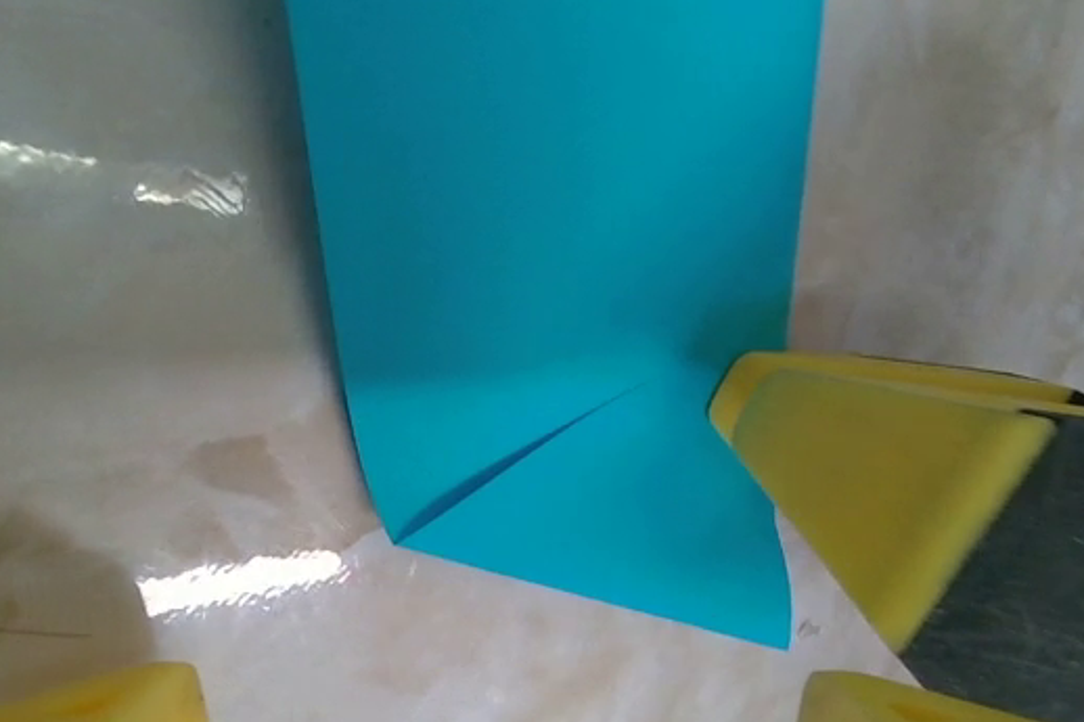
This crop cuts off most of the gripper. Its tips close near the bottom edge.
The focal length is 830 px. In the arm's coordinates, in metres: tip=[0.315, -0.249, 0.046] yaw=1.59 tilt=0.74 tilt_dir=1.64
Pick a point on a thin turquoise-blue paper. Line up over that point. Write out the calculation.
Thin turquoise-blue paper: pixel (559, 86)
Going straight down, the gripper lands at: (353, 583)
Gap right in the picture ≈ 0.036 m
Gap up in the picture ≈ 0.063 m
Picture right, in the arm's axes = (cos(yaw), sin(yaw)) = (cos(1.59), sin(1.59)) = (-0.019, 1.000)
Picture up, in the arm's axes = (-sin(yaw), cos(yaw)) = (-1.000, -0.019)
Move = gap right × picture right + gap up × picture up = 0.036 × (-0.019, 1.000) + 0.063 × (-1.000, -0.019) = (-0.064, 0.035) m
Target = tip + move = (0.315, -0.249) + (-0.064, 0.035) = (0.251, -0.214) m
Distance to move = √((-0.064)² + 0.035²) = 0.073 m
Lined up to begin with (within 0.02 m)? 0.073 ≥ 0.02, so no
